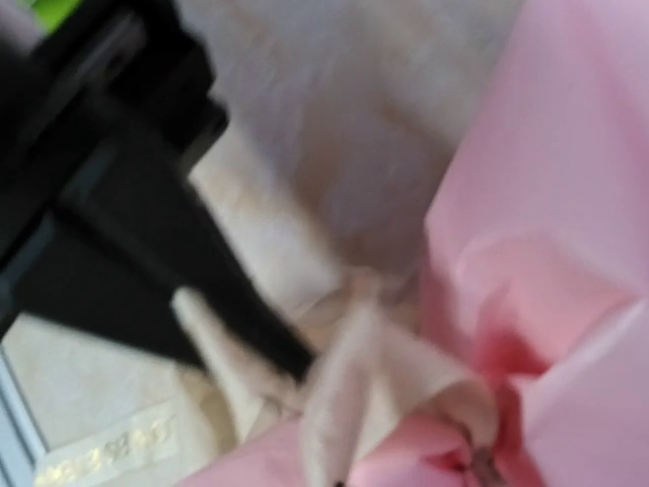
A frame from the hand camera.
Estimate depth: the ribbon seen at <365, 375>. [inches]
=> 4.0 inches
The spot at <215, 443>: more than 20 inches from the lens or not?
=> No
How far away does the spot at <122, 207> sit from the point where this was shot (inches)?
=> 3.8 inches
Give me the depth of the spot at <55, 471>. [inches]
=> 9.9 inches
